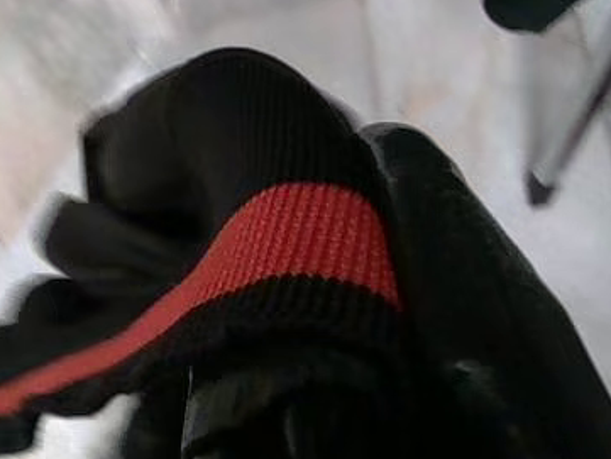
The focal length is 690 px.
From the viewpoint of this photo, the point at (449,85) is 72.6 centimeters away.
Depth-wise, the point at (608,154) exceeds the point at (26,185) by 13.1 centimeters.
The point at (49,170) is at a depth of 63.4 centimeters.
The camera's distance to the point at (335,5) comes out to 70.4 centimeters.
The point at (449,85) and the point at (49,170) are 41.5 centimeters apart.
